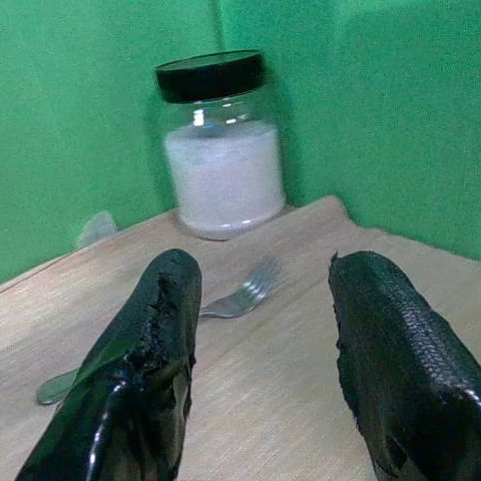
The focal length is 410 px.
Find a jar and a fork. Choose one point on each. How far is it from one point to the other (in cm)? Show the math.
Jar: at (216, 119), depth ≈ 34.6 cm
Fork: at (260, 285), depth ≈ 31.5 cm
Gap in the image plane ≈ 14.2 cm
Depth gap = 34.6 − 31.5 = 3.1 cm
Straight-line distance = √(gap in the image plane² + depth gap²) = √(14.2² + 3.1²) = 14.5 cm
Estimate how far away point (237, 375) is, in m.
0.25
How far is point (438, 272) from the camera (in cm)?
30.6
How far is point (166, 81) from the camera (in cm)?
34.0
